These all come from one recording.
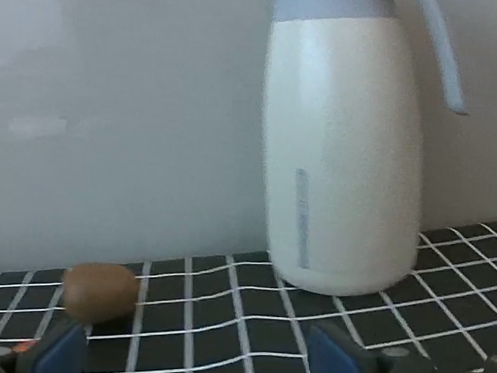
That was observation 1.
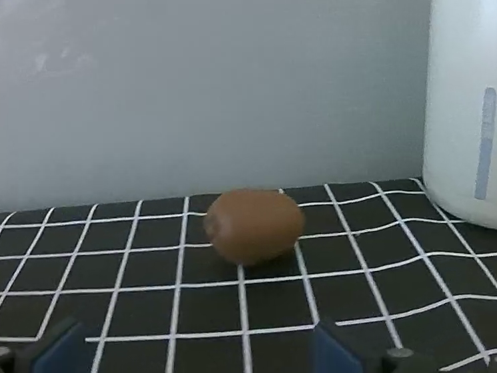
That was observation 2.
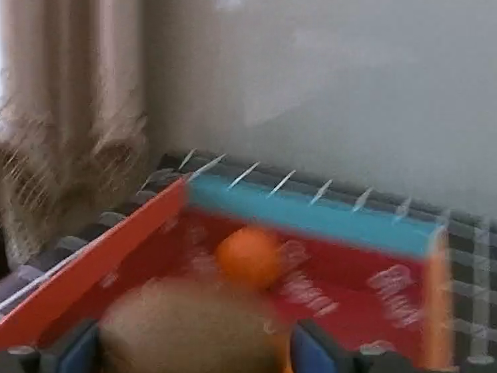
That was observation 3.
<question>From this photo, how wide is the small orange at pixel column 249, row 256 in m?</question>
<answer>0.039</answer>
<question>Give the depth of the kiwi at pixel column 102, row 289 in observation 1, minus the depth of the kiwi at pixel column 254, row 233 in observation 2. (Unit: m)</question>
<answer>0.064</answer>
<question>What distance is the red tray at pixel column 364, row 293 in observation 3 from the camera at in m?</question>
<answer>0.295</answer>
